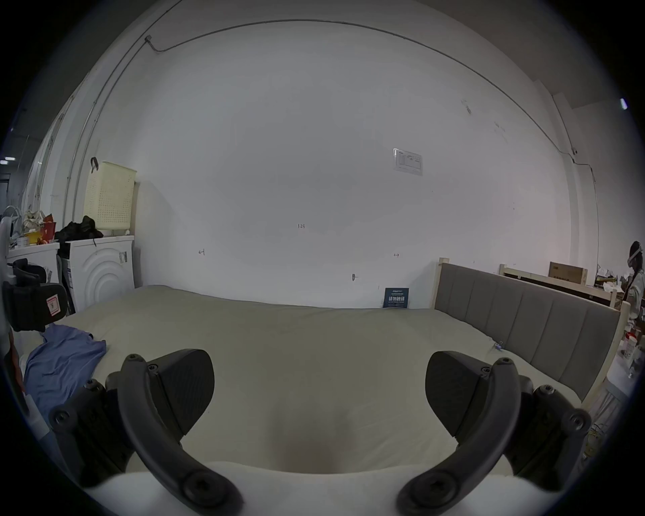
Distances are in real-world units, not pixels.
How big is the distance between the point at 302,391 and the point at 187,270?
1.10 m

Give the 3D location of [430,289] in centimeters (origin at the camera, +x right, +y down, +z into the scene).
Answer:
(76.0, 21.8, 120.1)

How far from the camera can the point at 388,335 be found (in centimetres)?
76.2

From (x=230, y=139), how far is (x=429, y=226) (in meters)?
1.44

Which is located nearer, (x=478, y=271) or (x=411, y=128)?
(x=478, y=271)

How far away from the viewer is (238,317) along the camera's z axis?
83.1cm

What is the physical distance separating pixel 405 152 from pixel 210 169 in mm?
1299

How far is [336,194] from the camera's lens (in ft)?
3.58

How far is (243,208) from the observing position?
1.06 metres

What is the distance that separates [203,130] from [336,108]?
3.058 ft

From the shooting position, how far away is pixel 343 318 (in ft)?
3.11

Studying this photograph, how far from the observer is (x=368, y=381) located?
469mm

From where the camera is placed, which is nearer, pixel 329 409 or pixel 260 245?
pixel 329 409

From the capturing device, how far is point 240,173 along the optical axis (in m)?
1.03

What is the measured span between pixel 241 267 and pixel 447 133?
1.81m

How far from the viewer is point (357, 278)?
1.16m

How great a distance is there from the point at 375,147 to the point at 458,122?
0.94m

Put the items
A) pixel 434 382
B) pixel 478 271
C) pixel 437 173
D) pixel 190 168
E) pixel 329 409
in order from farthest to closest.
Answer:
1. pixel 437 173
2. pixel 190 168
3. pixel 478 271
4. pixel 329 409
5. pixel 434 382

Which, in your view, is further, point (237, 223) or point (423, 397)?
point (237, 223)

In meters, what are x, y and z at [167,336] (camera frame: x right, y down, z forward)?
(-0.588, 0.295, 0.525)

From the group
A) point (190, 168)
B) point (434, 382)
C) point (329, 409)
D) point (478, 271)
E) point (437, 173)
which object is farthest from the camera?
point (437, 173)

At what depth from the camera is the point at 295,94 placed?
984 mm

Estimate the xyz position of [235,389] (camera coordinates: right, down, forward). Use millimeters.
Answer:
(-223, 337, 382)
